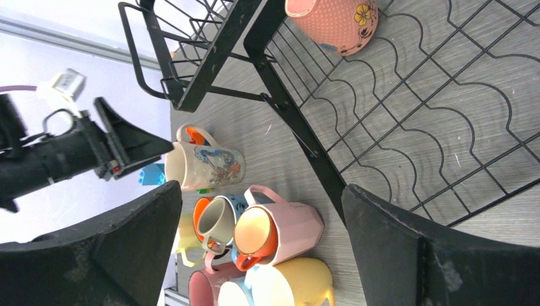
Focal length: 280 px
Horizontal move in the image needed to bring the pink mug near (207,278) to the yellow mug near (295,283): right.
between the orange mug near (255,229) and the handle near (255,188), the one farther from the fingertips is the handle.
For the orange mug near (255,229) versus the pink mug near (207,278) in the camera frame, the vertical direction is up.
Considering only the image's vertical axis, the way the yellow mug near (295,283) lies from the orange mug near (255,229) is down.
